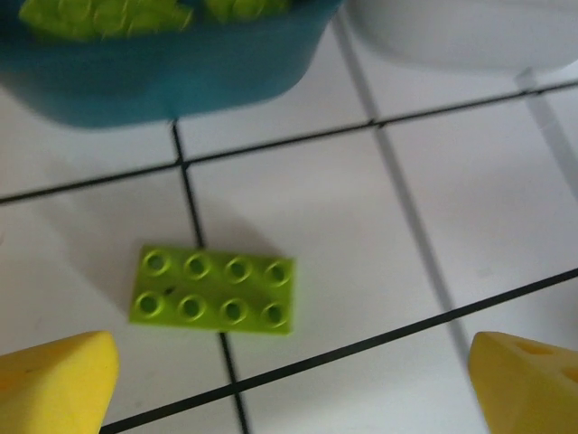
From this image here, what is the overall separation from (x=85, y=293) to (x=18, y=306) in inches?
0.99

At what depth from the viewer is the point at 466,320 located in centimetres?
16.2

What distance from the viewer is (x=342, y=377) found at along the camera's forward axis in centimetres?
14.8

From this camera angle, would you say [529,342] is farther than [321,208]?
No

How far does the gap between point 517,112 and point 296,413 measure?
7.67 inches

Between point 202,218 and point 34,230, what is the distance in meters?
0.07

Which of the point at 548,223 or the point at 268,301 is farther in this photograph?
the point at 548,223

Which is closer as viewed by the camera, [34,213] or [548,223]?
[34,213]

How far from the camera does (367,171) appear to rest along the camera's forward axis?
0.579 ft

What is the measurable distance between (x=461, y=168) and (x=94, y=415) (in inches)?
7.25

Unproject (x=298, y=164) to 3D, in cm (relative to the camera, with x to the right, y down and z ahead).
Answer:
(0.5, -2.7, 17.3)

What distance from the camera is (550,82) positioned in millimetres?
208

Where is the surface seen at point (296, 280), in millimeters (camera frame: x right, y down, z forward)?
(4, 27, 157)

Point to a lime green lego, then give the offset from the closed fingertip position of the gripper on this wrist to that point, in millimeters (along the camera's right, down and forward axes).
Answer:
(215, 291), offset (-30, -6, 47)

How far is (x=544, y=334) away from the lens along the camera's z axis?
16.4 cm

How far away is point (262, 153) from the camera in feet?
0.56

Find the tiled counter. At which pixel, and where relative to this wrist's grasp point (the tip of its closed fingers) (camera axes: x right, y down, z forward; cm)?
[361,226], offset (3.4, -3.1, 7.4)

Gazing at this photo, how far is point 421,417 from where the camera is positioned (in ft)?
0.48

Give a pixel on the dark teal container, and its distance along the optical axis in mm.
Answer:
(163,81), 128 mm

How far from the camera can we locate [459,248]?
0.562 ft
